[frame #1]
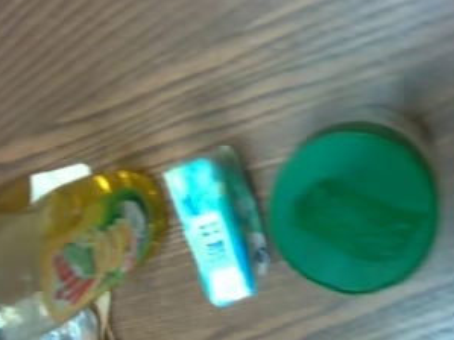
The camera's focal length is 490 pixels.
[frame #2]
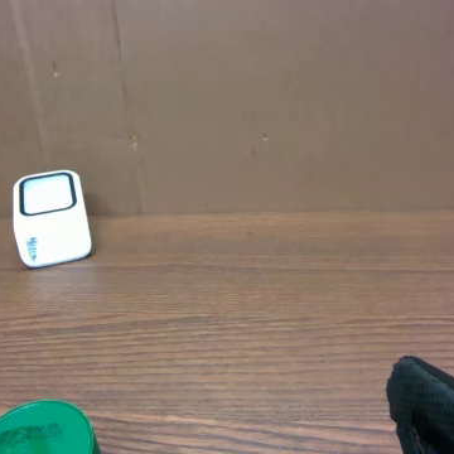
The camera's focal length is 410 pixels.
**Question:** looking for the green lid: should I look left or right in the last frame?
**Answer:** left

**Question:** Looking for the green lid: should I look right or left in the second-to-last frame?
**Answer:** right

